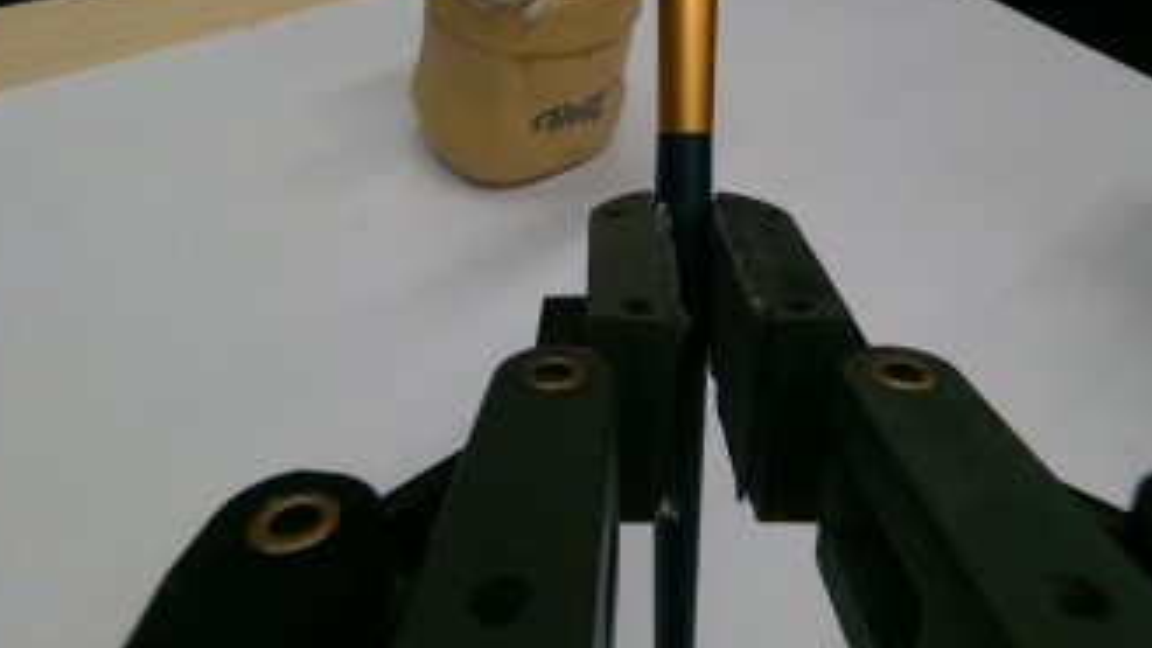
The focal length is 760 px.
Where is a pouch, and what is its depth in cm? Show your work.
Location: (526, 57)
Edge pixels: (426, 30), (628, 51)
Size in the image = sqrt((628 - 426)**2 + (51 - 30)**2) = 203 px
Real size ~ 7.2 cm
Distance from the camera = focal length * real size / size in the image = 760 * 7.2 / 203 = 27.0 cm
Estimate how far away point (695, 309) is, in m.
0.094
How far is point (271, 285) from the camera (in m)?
0.248
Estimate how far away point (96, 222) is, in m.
0.255
